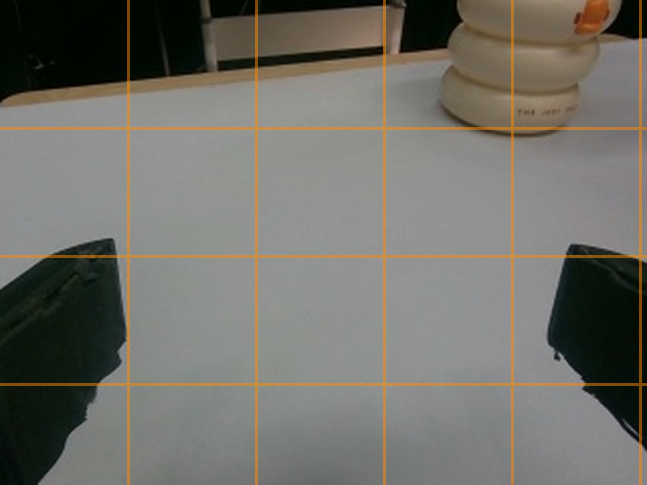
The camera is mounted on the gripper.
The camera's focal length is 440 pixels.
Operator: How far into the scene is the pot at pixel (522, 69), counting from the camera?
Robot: 30.2 centimetres
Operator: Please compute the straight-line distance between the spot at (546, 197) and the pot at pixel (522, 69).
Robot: 9.3 centimetres
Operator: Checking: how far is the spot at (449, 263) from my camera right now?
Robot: 22.1 centimetres
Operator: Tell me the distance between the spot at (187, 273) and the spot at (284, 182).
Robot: 9.3 centimetres
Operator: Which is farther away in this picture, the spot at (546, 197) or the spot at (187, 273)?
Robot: the spot at (546, 197)
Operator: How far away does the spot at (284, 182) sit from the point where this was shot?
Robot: 27.3 centimetres
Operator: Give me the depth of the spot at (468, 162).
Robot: 30.1 centimetres
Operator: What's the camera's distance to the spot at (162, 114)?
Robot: 34.7 centimetres
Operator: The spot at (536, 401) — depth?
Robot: 16.5 centimetres
